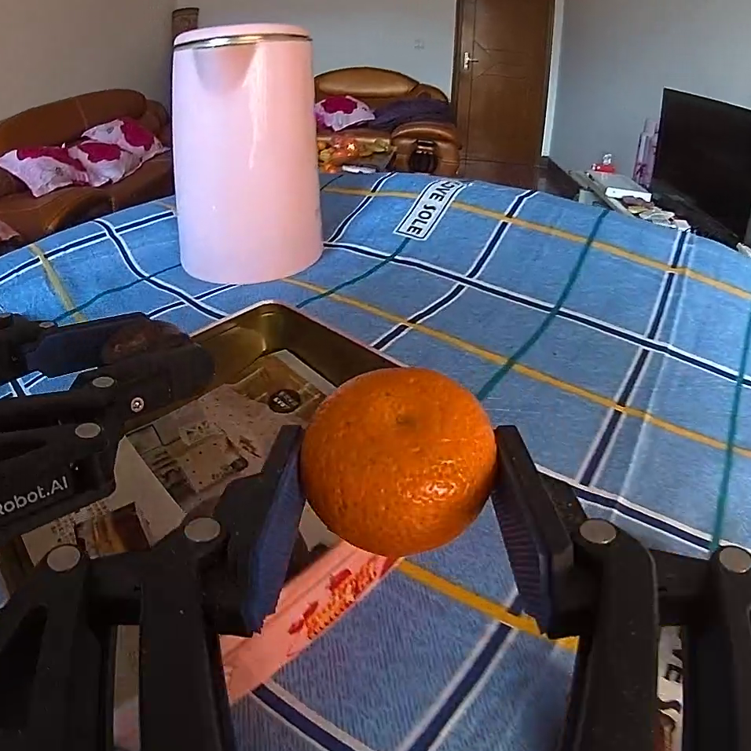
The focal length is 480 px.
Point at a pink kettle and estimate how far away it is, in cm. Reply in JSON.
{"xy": [243, 88], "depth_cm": 32.3}
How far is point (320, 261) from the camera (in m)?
0.436
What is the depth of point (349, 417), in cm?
10.3
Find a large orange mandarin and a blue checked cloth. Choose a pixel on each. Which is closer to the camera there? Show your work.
Large orange mandarin: pixel (400, 446), depth ≈ 9.7 cm
Blue checked cloth: pixel (705, 397), depth ≈ 27.3 cm
Compare the depths: 9.7 < 27.3
Closer: large orange mandarin
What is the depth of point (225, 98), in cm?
32.4
